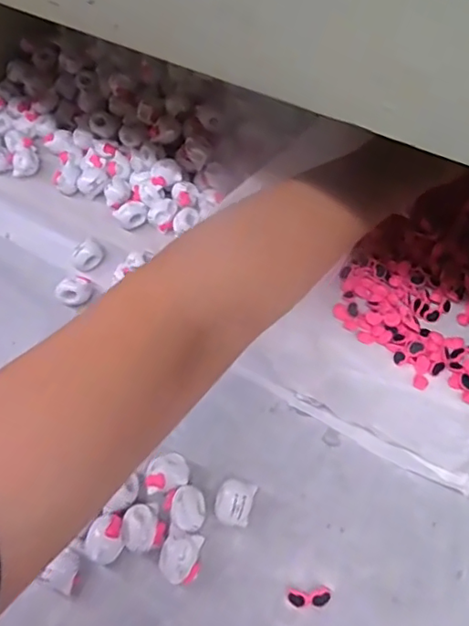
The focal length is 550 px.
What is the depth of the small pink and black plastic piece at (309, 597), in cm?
31.2
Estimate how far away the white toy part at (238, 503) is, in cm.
33.6
